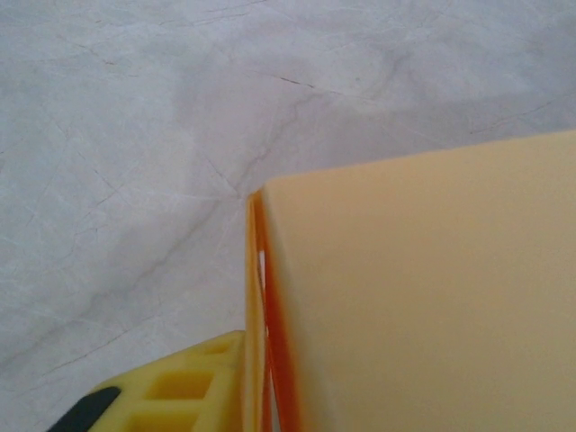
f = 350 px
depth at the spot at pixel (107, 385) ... 6.4 cm
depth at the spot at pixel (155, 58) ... 17.9 cm
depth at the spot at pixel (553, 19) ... 20.7 cm
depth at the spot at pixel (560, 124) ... 18.0 cm
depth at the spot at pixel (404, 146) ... 16.9 cm
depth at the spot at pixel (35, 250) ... 14.2 cm
